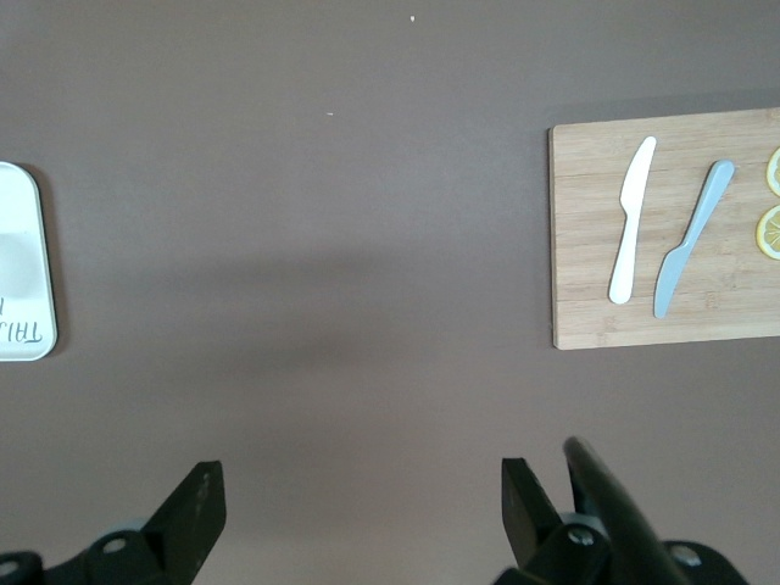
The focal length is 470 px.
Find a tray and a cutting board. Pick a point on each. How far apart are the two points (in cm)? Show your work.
Tray: at (22, 268), depth ~ 52.3 cm
Cutting board: at (664, 232), depth ~ 50.0 cm
Difference in the image plane ~ 70.7 cm
Depth difference = 52.3 - 50.0 = 2.3 cm
Total distance = sqrt(difference in the image plane**2 + depth difference**2) = sqrt(70.7**2 + 2.3**2) = 70.7 cm
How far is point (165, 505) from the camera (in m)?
0.12
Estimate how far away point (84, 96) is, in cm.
49.6
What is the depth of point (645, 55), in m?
0.48
